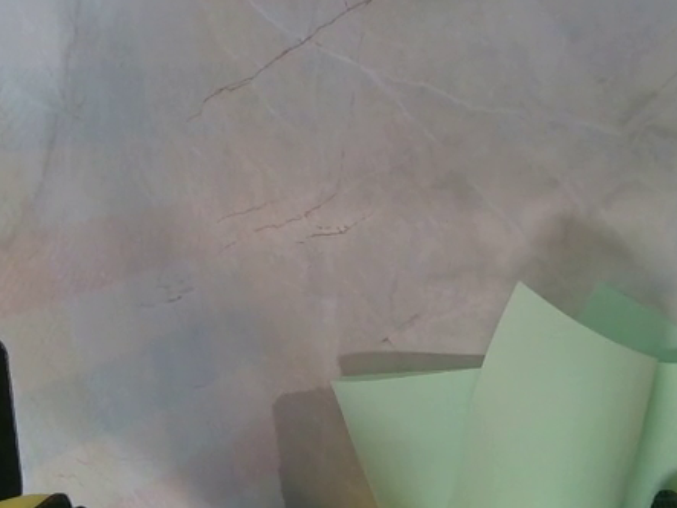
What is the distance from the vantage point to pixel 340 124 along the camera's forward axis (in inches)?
4.54

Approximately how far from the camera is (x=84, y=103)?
184 millimetres

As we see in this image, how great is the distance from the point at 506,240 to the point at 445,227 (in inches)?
0.46

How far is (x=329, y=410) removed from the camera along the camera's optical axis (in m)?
0.14

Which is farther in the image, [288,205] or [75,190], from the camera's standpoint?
[75,190]

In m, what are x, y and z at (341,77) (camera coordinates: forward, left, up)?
(0.112, -0.001, 0.032)

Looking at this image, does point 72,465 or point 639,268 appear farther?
point 72,465

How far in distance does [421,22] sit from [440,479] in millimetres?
85

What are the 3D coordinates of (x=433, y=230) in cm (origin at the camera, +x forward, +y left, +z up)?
(10.6, -1.7, 0.4)

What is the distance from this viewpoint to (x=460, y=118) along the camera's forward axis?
0.10 meters

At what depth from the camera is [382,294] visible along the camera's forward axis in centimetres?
11.8

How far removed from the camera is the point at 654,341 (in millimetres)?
83

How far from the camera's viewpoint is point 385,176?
0.362ft

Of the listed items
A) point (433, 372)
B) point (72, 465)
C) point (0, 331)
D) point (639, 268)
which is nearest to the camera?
point (639, 268)

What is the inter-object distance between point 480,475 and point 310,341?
5.1 cm

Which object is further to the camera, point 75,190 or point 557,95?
point 75,190

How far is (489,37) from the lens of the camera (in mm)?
90

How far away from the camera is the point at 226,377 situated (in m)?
0.17

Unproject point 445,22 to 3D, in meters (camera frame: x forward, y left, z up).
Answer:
(0.095, -0.017, 0.036)

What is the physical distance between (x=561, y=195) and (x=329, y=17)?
0.175 feet

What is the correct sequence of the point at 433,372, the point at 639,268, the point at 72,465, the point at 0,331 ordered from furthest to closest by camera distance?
1. the point at 0,331
2. the point at 72,465
3. the point at 433,372
4. the point at 639,268

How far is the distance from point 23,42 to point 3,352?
0.12 meters
